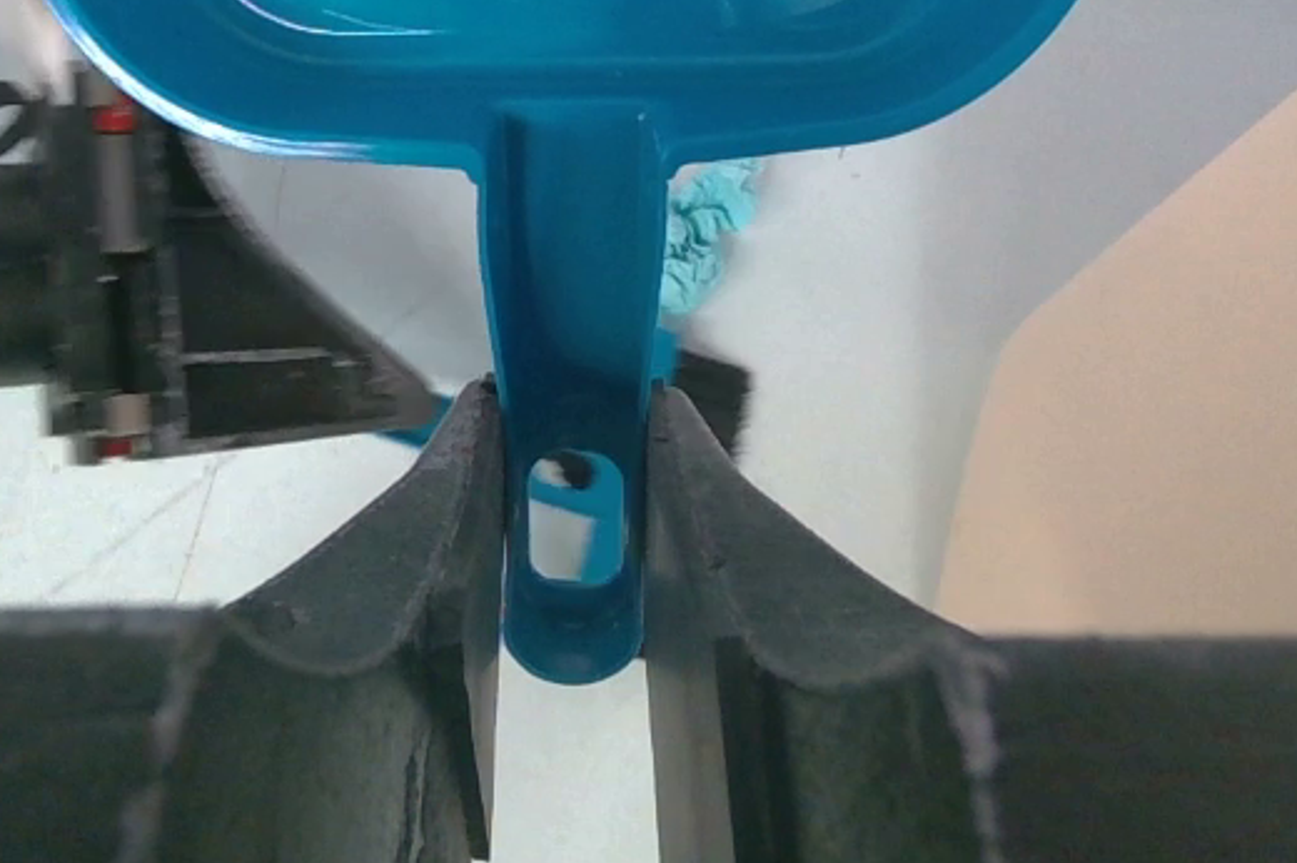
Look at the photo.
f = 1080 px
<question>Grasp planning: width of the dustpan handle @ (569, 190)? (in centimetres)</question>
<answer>1.8</answer>
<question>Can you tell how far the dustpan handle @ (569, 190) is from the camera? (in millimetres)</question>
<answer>124</answer>
